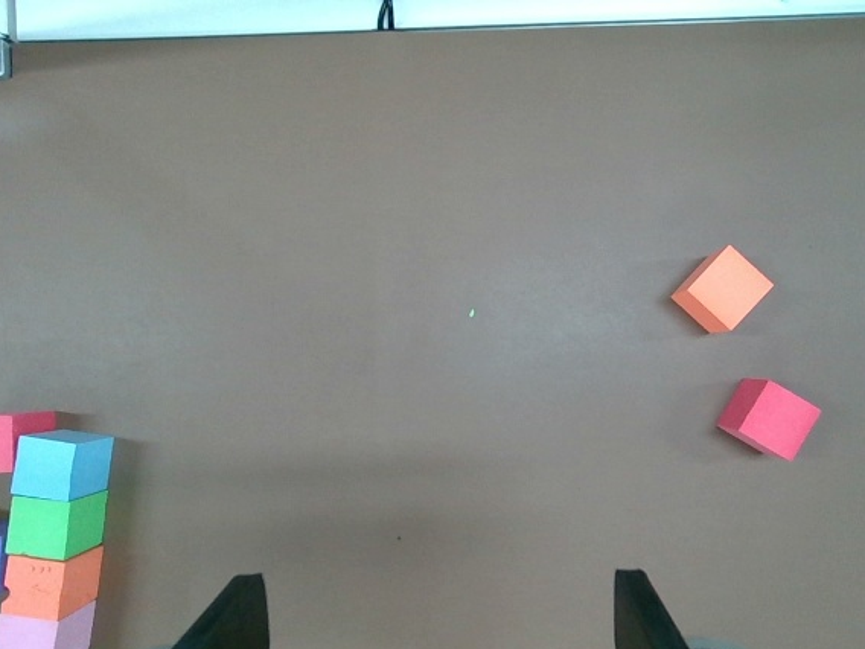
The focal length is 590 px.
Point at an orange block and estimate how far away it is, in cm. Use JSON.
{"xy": [725, 288], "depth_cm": 58.0}
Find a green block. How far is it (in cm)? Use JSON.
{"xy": [47, 529], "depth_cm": 58.0}
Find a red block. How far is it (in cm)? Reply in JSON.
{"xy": [769, 418], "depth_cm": 58.1}
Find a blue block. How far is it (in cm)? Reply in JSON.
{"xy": [61, 465], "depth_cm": 58.0}
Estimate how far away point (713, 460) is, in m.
0.640
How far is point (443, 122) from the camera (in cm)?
64.4
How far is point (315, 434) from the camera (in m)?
0.647
